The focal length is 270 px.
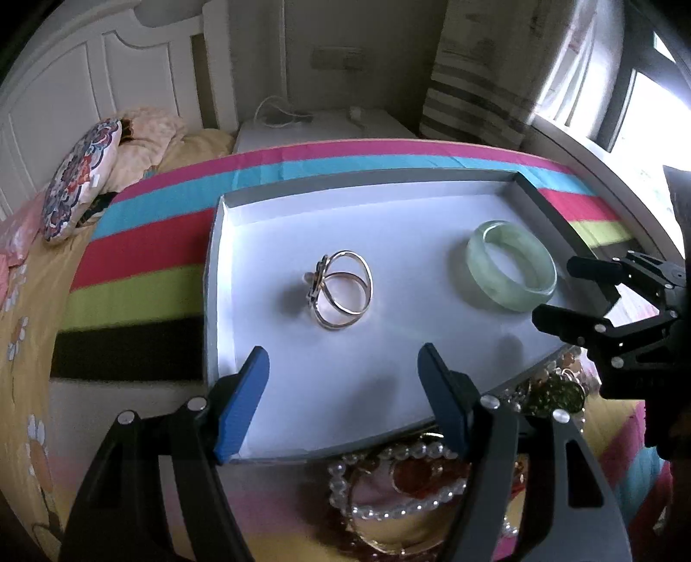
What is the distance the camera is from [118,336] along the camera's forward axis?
13.3cm

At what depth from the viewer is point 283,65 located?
0.607 m

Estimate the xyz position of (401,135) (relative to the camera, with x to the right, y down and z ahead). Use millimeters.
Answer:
(162, -429, 668)

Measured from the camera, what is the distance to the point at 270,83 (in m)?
0.649

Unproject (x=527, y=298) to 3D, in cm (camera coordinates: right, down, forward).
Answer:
(11.8, 0.9, 14.3)

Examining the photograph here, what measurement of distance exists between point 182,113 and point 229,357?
3.044ft

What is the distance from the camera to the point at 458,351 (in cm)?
13.9

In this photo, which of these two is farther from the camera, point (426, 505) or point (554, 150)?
point (554, 150)

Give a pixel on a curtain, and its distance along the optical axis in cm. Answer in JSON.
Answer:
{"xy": [479, 86], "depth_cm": 50.2}

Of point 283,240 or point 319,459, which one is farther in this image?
point 283,240

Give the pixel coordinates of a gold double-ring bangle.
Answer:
[341, 287]

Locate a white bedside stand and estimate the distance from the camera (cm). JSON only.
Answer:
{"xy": [319, 129], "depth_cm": 66.5}

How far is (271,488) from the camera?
0.315 ft

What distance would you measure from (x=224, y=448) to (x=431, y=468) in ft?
0.303

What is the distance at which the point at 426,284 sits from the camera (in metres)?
0.165

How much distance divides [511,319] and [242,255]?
7.36 inches

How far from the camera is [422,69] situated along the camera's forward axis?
69.4 cm

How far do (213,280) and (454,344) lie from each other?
5.46 inches

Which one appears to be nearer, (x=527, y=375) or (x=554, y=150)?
(x=527, y=375)

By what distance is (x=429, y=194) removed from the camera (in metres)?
0.216

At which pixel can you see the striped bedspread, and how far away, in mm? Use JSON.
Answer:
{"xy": [142, 267], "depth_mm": 170}

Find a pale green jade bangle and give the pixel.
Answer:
[512,269]
